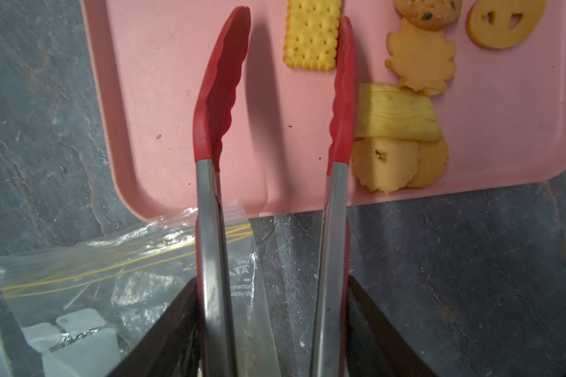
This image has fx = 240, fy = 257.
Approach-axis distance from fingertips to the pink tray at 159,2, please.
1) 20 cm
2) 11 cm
2

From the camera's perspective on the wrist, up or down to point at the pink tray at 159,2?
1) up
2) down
1

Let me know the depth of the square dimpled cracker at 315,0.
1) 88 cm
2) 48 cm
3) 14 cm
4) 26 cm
3

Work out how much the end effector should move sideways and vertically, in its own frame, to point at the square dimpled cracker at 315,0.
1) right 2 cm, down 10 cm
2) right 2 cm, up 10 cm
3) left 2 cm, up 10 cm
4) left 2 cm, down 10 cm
2

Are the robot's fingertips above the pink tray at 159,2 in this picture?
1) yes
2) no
2

